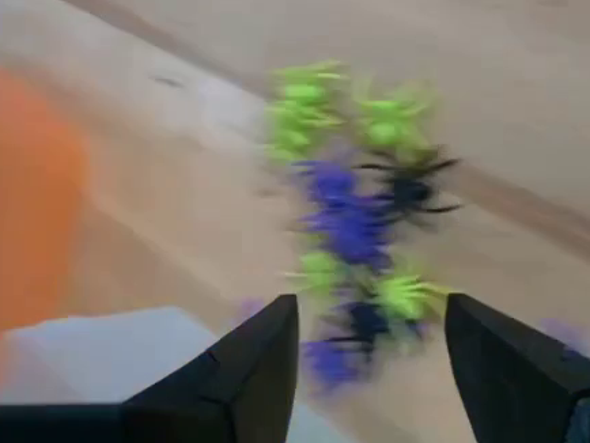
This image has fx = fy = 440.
* **the lime green spider @ (303, 89) lateral side vs the fingertips:** left
* **the lime green spider @ (303, 89) along-axis offset from the jaw tips:** 7.3 cm
